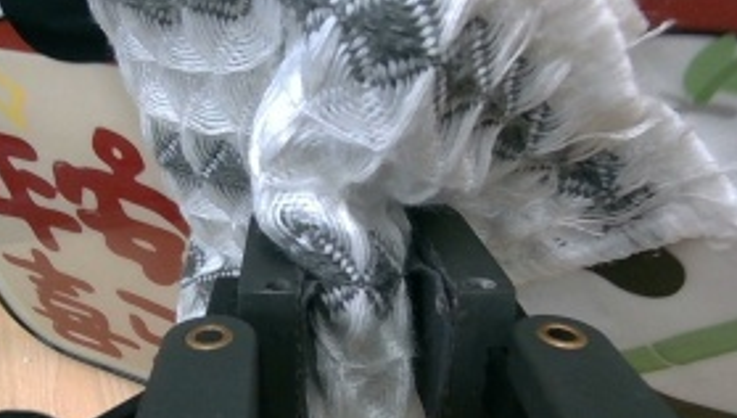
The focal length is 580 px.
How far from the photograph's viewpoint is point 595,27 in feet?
0.22

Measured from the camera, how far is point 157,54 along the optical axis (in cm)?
8.1

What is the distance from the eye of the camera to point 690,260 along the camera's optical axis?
89 mm

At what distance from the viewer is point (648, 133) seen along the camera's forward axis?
7.6cm

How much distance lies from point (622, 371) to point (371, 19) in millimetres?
48

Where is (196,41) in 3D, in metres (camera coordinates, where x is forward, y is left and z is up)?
(0.079, 0.024, 0.024)

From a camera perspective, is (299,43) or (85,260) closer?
(299,43)

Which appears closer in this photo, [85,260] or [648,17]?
[648,17]

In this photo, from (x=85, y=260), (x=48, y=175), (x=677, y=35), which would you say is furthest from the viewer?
(x=85, y=260)

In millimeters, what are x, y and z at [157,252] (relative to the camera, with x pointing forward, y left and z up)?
(154, 59, -12)

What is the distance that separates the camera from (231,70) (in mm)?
80

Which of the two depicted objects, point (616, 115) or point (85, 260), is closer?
point (616, 115)

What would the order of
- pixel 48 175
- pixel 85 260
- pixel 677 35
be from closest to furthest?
pixel 677 35 < pixel 48 175 < pixel 85 260

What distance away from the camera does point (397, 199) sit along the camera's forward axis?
0.08m

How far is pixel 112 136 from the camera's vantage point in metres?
0.13

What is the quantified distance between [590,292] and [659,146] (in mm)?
31

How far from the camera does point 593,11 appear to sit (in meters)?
0.07

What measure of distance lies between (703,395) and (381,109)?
3.15 inches

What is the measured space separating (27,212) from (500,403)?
0.15 m

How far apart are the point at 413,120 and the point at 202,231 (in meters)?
0.05

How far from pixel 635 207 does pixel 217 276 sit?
66 millimetres

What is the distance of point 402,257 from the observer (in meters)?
0.08

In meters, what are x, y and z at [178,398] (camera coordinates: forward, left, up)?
(0.057, 0.020, -0.020)
